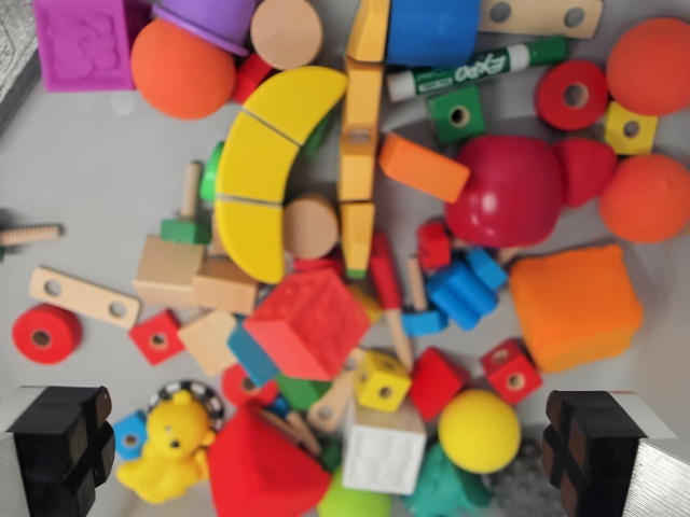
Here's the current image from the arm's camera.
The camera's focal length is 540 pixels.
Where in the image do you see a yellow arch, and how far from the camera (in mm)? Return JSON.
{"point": [264, 162], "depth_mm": 331}

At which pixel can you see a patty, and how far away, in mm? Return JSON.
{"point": null, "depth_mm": null}

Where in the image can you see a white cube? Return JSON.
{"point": [385, 450]}

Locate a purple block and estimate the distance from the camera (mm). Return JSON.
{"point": [84, 41], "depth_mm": 331}

